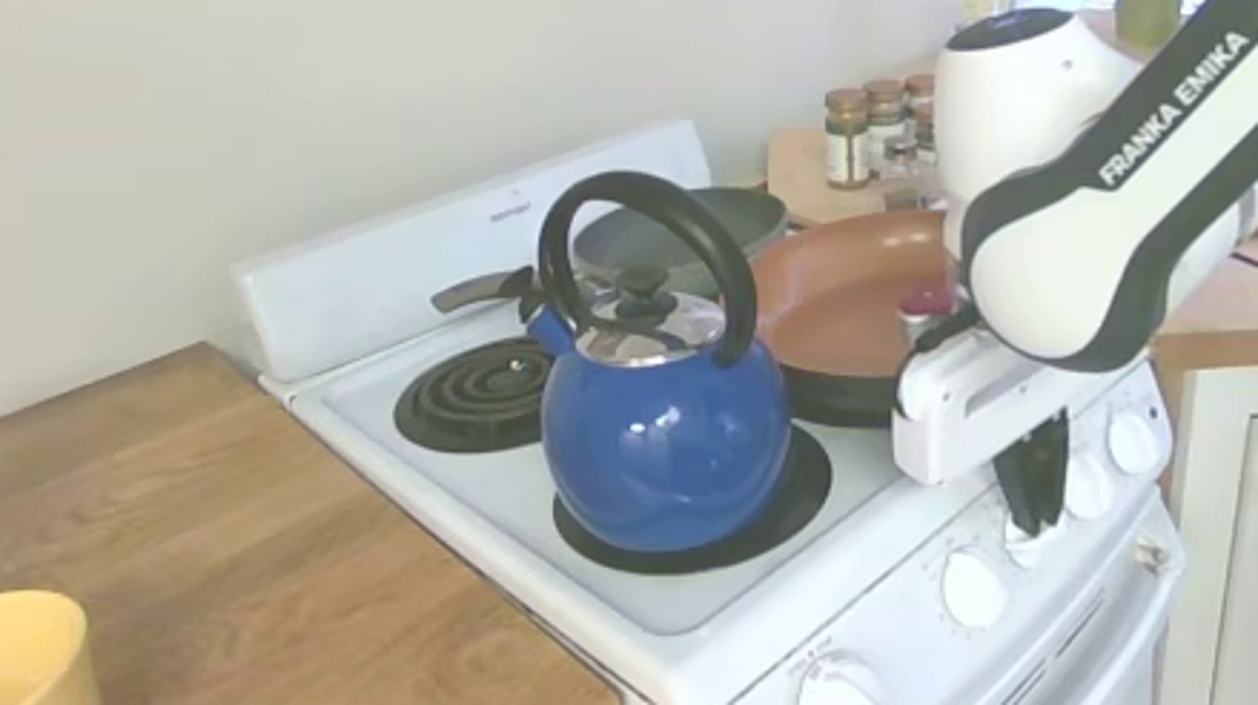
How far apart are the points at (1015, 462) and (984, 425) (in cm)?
6.7
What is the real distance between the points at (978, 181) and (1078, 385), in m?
0.18
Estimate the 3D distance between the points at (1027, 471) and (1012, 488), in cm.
2.7
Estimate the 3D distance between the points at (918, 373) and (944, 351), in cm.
2.1
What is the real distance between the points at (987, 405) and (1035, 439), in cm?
7.2
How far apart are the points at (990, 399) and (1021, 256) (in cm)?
18.9
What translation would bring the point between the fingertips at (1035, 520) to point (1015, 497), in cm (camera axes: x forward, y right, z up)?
-1.6, -1.7, 1.9
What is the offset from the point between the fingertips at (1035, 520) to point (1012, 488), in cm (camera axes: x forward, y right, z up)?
-2.0, -2.0, 2.6
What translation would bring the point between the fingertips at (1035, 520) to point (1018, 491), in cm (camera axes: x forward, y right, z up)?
-2.4, -1.7, 2.5
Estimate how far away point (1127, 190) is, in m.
0.46
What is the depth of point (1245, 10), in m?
0.40
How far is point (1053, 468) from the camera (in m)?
0.73
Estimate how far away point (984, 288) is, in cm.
51.2
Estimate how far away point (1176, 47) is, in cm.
42.7
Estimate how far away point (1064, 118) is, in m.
0.58
